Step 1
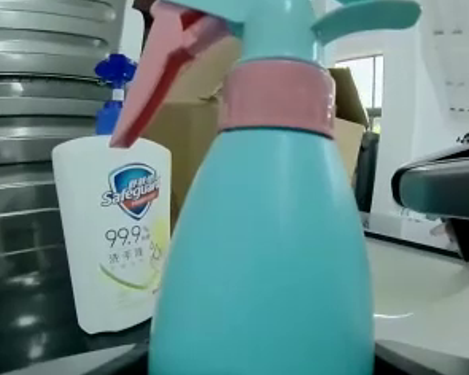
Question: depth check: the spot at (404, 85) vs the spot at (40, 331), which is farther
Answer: The spot at (404, 85).

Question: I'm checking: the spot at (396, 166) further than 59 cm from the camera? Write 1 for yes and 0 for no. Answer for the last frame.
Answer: 1

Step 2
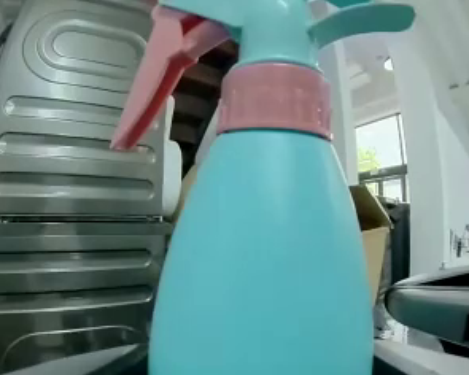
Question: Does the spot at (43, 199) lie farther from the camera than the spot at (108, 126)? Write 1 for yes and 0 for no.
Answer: 0

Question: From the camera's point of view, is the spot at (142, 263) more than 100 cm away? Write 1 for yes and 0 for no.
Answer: 0

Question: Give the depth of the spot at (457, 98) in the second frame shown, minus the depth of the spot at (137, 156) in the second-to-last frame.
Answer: 233.7 cm.

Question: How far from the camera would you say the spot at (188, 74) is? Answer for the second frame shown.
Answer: Approximately 168.6 cm.

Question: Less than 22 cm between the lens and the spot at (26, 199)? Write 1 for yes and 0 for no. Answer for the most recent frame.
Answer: 0

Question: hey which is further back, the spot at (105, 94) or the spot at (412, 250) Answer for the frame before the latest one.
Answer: The spot at (105, 94).

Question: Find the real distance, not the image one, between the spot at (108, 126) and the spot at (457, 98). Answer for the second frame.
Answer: Approximately 397.9 cm.

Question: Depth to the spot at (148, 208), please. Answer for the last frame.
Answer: Approximately 60.9 cm.

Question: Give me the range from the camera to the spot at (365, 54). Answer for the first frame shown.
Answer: Approximately 591.6 cm.

